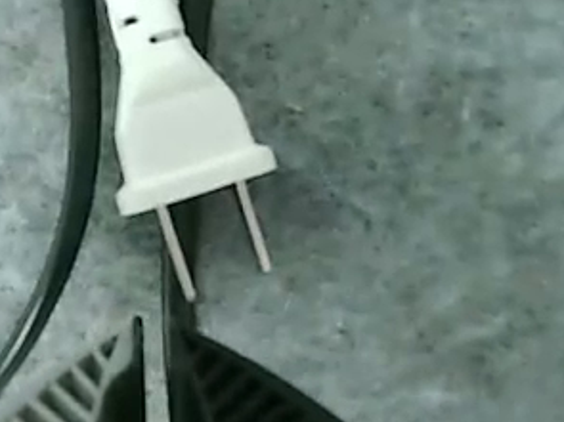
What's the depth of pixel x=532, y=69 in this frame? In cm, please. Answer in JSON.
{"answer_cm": 11.8}

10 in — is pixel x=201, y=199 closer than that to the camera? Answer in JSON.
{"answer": true}

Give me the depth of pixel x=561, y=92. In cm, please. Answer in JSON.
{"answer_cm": 11.9}

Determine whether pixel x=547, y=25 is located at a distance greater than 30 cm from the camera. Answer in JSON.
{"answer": false}

